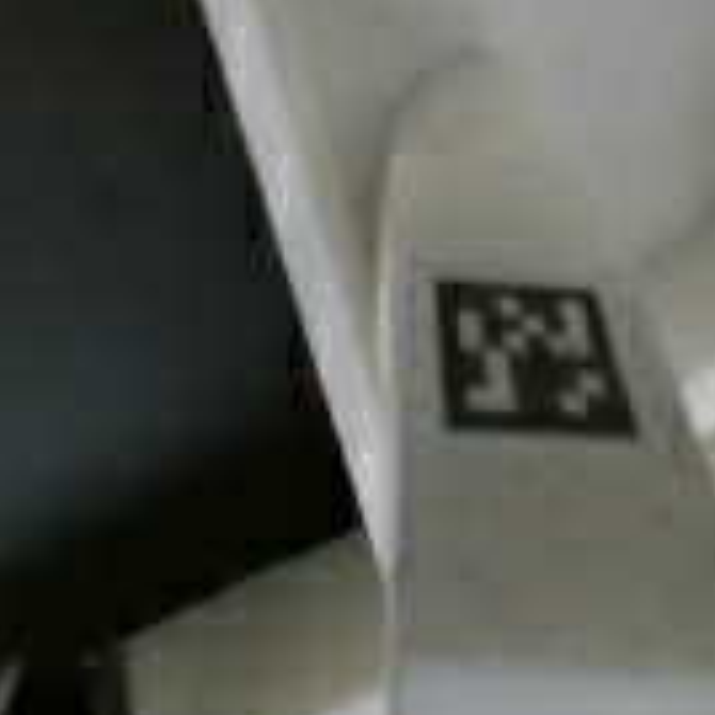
The estimated depth of the point at (242, 296) from the camera is 15.9 centimetres.
The picture puts the point at (568, 525) at a depth of 7.4 centimetres.
Relative to the camera, the tagged leg at (530, 370) sits at a depth of 8.8 centimetres.
From the viewpoint of this photo, the point at (712, 338) is 13.3 centimetres away.
Comparing how far the point at (66, 648) and the point at (653, 504) are from the camera, the nearer is the point at (653, 504).
Measured from the camera, the point at (178, 397) is 16.5 centimetres away.
